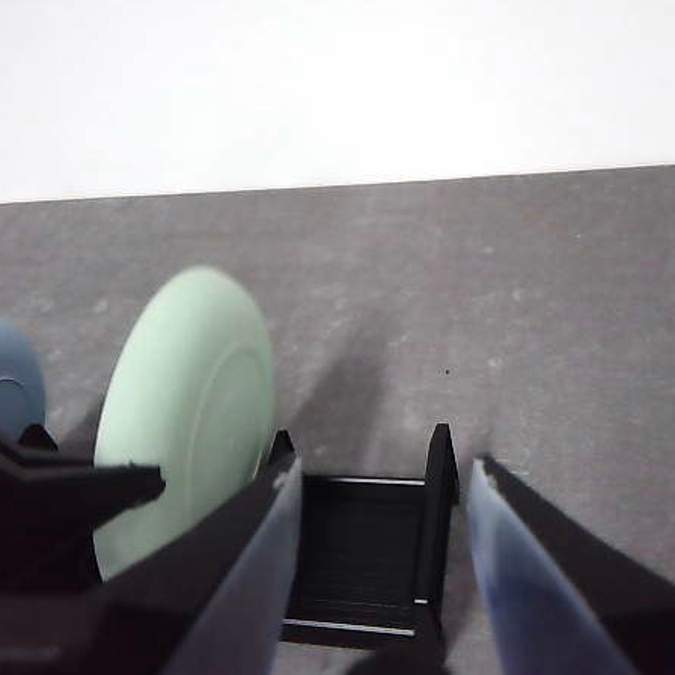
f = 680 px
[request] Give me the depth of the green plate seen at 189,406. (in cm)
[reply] 33.8
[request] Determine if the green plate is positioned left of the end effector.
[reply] yep
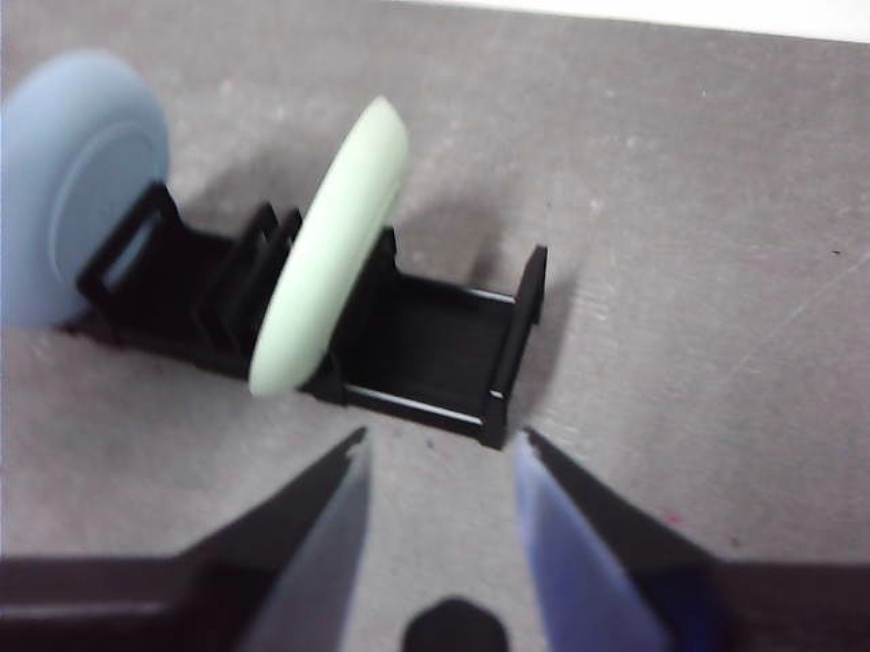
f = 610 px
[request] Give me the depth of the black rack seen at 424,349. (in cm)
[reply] 45.3
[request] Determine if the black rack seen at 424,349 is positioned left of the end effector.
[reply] yep
